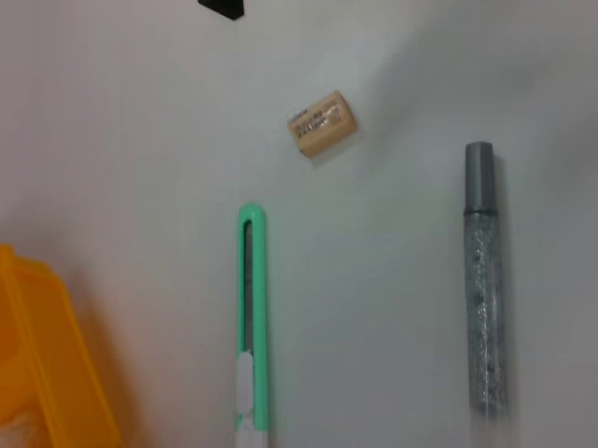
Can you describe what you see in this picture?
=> A small tan block, a green and white slim tool and a grey pen-like object lie on a pale surface, with part of an orange container at the left edge and something dark at the top.
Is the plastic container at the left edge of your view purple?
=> No, the container at the left edge is orange.
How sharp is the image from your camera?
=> Somewhat soft and slightly blurry.
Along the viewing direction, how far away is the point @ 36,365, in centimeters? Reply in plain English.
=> Approximately 27.3 cm.
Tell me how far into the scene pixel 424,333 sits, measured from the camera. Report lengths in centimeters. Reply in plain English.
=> I'd say 25.0 cm.
